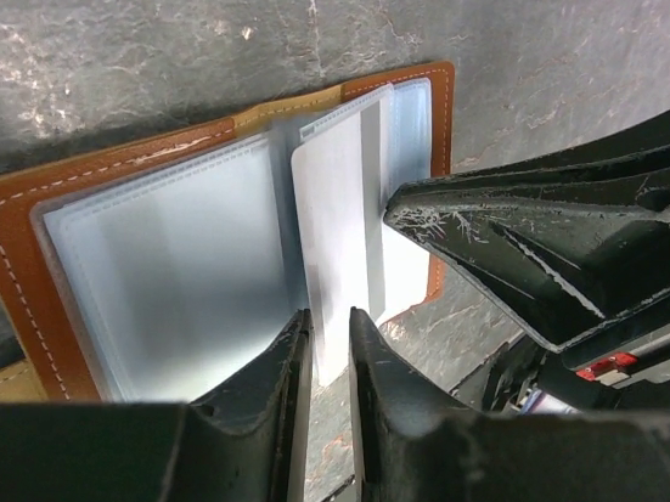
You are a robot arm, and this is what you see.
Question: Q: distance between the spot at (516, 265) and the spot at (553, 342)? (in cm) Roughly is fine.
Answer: 3 centimetres

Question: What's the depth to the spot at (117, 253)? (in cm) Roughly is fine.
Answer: 10 centimetres

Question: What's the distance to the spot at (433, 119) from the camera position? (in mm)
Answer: 182 millimetres

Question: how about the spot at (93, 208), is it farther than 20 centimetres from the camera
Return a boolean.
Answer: false

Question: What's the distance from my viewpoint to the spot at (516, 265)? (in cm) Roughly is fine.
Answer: 17 centimetres

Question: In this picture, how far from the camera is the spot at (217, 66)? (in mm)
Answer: 115 millimetres

